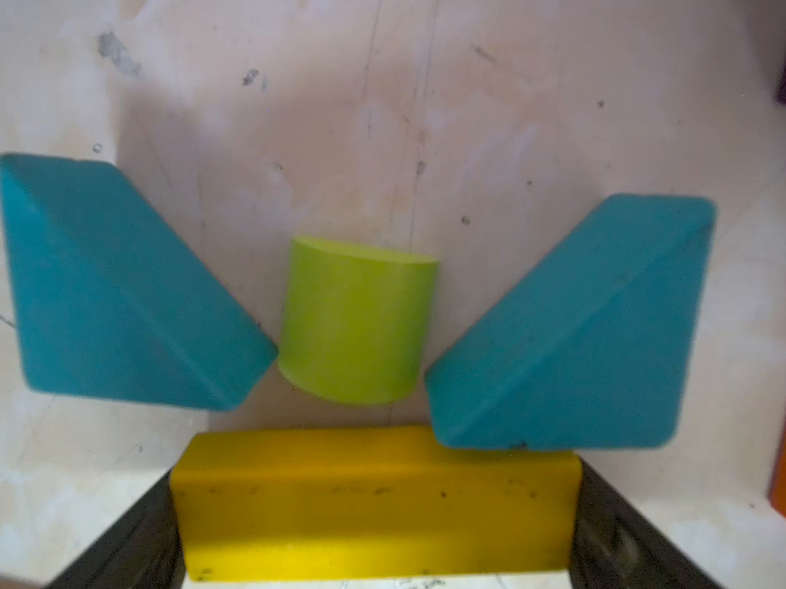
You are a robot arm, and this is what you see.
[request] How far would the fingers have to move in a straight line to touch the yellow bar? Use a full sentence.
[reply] The gap from the gripper tips to the yellow bar is around 13 millimetres.
